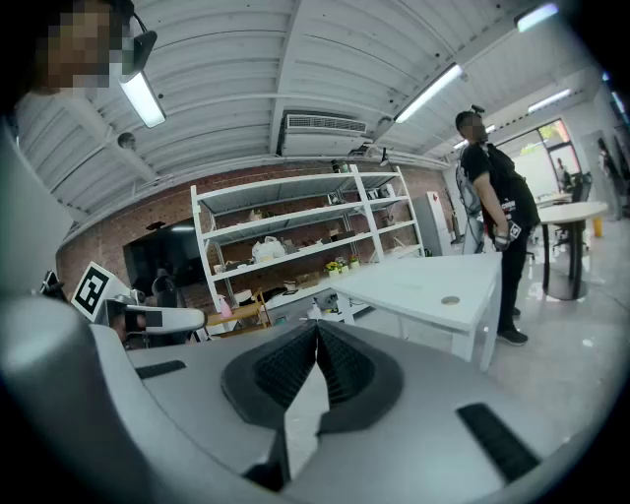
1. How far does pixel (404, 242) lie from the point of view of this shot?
304.3 centimetres.
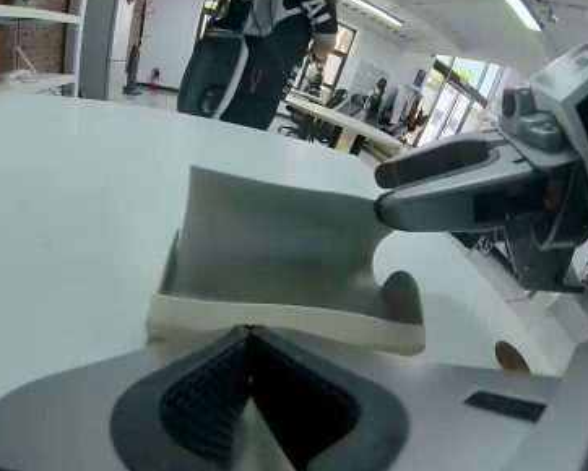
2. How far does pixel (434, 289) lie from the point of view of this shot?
24.0 centimetres.
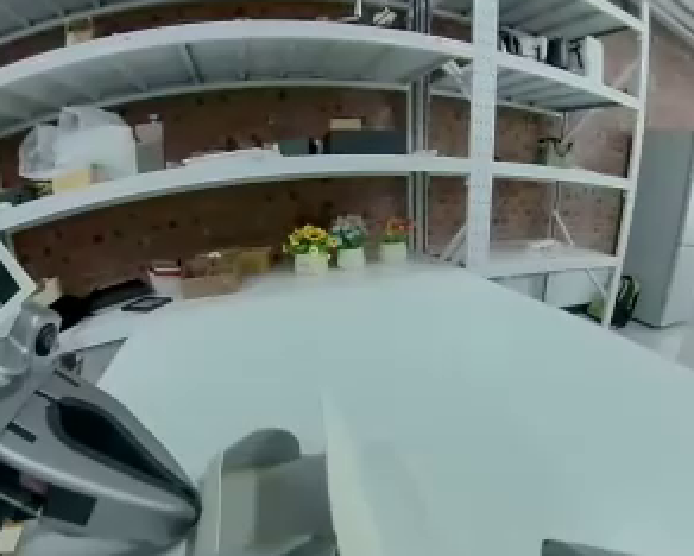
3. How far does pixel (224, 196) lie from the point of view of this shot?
177.1 centimetres.
